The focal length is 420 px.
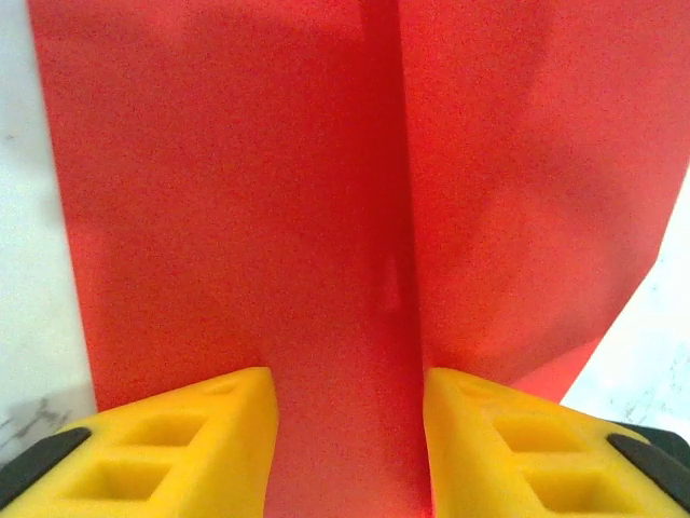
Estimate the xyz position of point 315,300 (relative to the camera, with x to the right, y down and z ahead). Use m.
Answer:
(-0.006, 0.009, 0.086)

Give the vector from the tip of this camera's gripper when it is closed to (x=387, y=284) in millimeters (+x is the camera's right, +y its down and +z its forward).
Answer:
(9, -24, 1)

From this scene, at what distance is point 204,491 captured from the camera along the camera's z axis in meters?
0.054

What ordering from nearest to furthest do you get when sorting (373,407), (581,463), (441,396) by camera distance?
(581,463), (441,396), (373,407)

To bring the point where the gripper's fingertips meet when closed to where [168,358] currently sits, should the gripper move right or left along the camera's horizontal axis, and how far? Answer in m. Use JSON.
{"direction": "left", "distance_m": 0.031}

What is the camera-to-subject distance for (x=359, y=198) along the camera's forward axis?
0.086m

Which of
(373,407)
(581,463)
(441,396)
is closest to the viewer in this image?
(581,463)

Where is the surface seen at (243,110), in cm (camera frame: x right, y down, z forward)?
(-1.6, -2.4, 6.9)

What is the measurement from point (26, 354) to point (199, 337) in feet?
0.083

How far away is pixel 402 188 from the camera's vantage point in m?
0.092

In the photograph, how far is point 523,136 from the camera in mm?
106

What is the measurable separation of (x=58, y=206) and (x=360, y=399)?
7.3 centimetres

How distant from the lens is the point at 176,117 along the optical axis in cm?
6.4

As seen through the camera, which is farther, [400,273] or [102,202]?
[400,273]

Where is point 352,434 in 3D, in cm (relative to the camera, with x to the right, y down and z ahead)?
(0.2, 4.3, 10.2)

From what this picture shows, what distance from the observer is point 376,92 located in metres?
0.082

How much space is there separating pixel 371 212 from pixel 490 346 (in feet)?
0.198

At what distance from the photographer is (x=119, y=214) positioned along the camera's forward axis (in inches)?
2.49

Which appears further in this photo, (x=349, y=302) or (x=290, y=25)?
(x=349, y=302)

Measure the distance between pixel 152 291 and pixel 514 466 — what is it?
59 mm

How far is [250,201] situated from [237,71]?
21mm

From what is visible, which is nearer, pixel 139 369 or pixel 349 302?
pixel 139 369

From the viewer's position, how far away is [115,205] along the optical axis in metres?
0.063

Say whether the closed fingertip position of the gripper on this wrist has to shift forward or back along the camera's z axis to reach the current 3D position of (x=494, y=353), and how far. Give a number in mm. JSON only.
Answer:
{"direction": "forward", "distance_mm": 28}

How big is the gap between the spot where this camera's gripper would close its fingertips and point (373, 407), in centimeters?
1.2

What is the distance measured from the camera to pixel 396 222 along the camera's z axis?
93 mm
